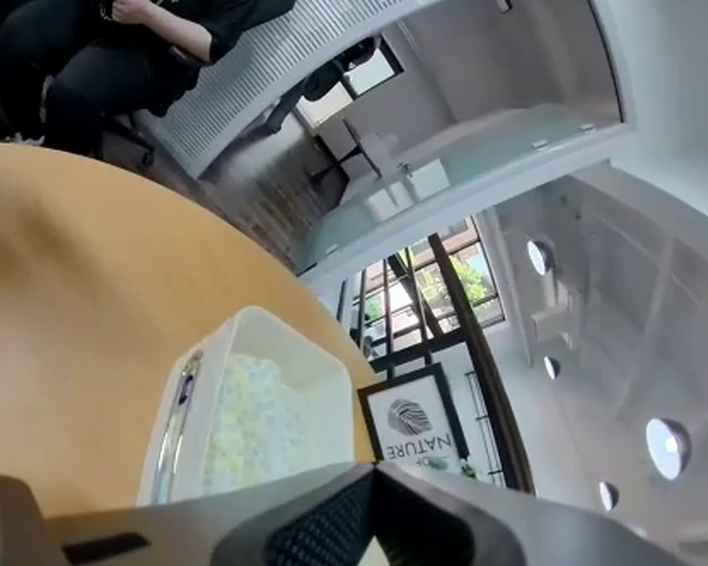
how far away is point x=393, y=229 from point x=369, y=176
In feet, please. Number only.

8.0

the depth at point x=562, y=449? In feet, please. Number only.

11.2

closest to cam between point x=597, y=200 and point x=500, y=411?

point x=500, y=411

camera distance: point x=393, y=229 less than point x=369, y=176? Yes or no?

Yes.

